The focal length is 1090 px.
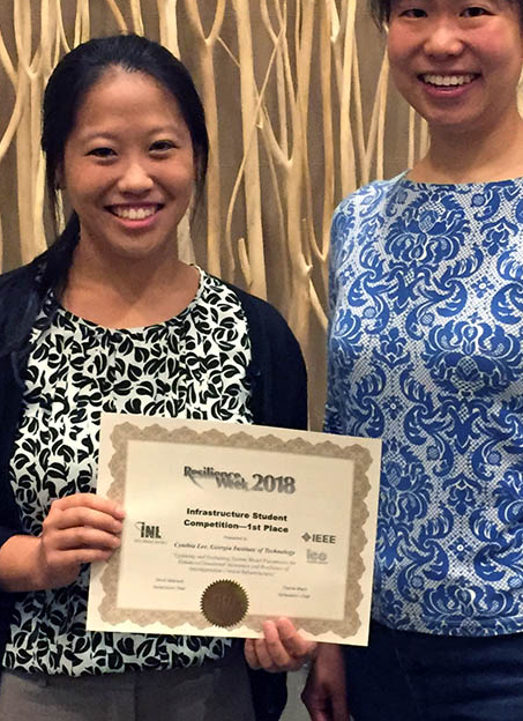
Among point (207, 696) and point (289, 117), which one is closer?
point (207, 696)

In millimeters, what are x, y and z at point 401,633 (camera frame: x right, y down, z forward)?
(124, 242, 959)

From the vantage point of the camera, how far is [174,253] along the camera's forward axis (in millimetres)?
1027

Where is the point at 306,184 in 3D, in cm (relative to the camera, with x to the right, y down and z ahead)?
(7, -26, 161)

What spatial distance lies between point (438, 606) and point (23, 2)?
3.37 ft

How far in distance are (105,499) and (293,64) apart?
39.3 inches

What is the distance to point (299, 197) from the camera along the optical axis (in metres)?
1.58

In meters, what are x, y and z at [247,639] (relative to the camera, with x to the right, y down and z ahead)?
(-0.01, 0.25, 0.96)

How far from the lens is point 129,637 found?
0.94 meters

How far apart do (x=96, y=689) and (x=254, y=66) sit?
1.07m

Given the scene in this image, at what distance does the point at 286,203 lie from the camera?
5.28 feet

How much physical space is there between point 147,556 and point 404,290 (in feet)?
1.06

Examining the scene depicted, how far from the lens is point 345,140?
1.57 meters

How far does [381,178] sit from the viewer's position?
5.61 feet

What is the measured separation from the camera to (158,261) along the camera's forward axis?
987 millimetres

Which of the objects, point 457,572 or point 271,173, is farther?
point 271,173

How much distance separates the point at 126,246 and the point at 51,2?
70cm

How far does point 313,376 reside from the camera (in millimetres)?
1723

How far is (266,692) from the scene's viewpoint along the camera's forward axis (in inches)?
40.4

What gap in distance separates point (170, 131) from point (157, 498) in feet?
1.05

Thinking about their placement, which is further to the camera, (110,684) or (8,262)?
(8,262)
